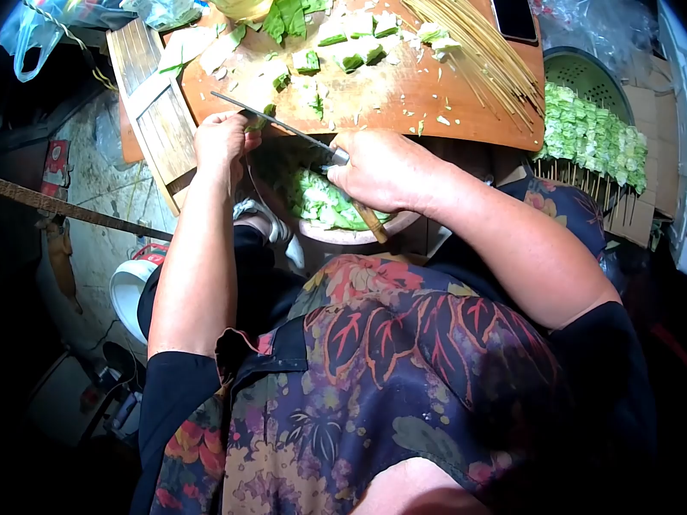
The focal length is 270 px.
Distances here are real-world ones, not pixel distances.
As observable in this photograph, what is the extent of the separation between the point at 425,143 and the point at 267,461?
526mm

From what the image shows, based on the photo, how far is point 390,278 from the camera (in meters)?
0.298

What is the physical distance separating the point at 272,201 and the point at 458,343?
0.450m

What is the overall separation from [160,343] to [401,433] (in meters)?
0.204

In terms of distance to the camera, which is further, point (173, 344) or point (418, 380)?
point (173, 344)

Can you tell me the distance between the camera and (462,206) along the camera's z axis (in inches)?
7.35

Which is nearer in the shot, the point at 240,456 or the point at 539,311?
the point at 240,456

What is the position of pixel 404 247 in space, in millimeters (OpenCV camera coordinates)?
(167, -28, 711)

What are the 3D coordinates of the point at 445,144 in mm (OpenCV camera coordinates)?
(196, -215, 446)

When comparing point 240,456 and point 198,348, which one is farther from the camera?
point 198,348

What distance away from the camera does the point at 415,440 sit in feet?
0.424

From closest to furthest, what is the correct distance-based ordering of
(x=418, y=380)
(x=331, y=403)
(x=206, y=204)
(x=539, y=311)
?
(x=418, y=380), (x=331, y=403), (x=539, y=311), (x=206, y=204)

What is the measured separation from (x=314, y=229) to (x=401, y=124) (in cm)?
27.0

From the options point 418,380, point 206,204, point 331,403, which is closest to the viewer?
point 418,380

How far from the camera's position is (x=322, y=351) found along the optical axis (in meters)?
0.175

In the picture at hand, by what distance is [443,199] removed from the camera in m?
0.192

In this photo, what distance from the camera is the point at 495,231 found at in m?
0.180

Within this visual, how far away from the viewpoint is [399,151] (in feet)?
0.681

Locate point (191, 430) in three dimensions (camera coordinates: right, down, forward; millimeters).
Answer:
(-104, 122, 132)

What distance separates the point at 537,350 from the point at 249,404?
214 mm

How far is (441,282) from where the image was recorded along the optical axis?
273mm

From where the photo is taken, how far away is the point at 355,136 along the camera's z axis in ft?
0.728

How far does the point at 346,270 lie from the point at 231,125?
0.221 metres
